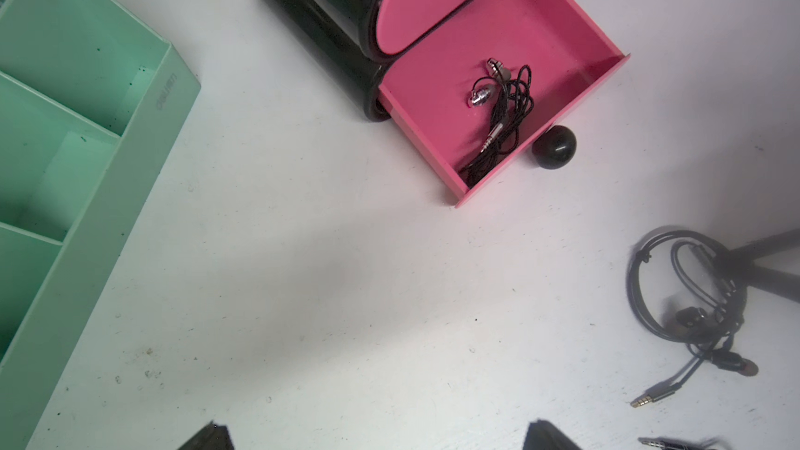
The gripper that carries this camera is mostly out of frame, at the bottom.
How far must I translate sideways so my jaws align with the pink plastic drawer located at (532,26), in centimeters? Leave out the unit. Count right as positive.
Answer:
+13.6
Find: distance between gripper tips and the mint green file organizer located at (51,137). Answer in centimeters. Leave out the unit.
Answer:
31.5
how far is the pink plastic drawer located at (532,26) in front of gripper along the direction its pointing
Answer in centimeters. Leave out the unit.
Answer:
27.4
